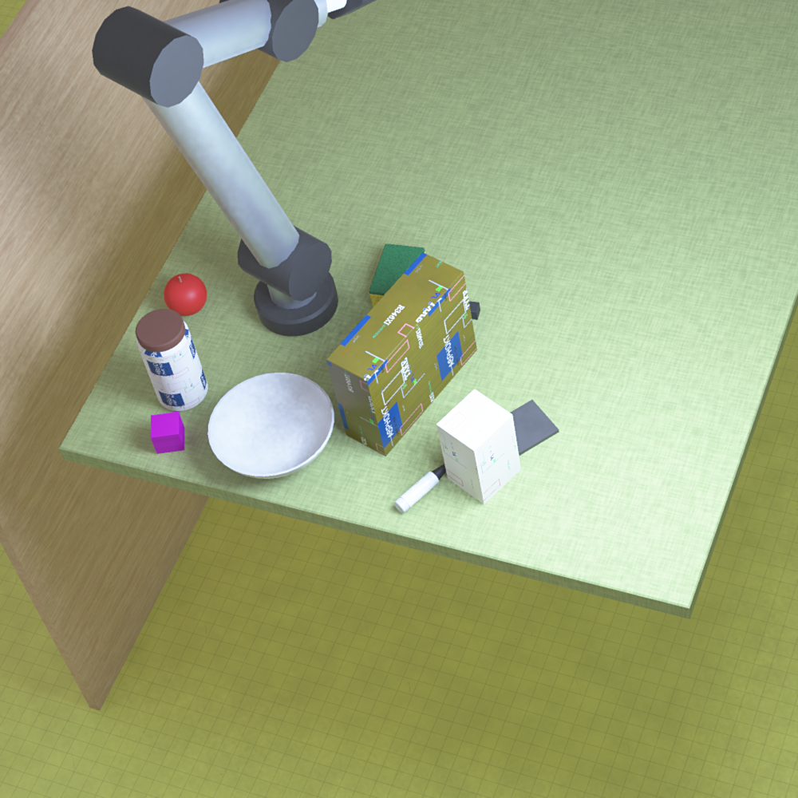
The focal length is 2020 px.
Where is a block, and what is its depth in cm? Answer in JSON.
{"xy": [167, 432], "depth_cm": 271.2}
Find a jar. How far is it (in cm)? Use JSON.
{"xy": [171, 359], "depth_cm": 268.6}
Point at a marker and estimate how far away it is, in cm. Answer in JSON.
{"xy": [420, 489], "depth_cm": 262.5}
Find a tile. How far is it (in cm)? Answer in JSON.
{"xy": [531, 426], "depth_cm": 267.5}
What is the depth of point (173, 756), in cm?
340.9
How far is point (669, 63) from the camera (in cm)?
305.6
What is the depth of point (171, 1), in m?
3.170
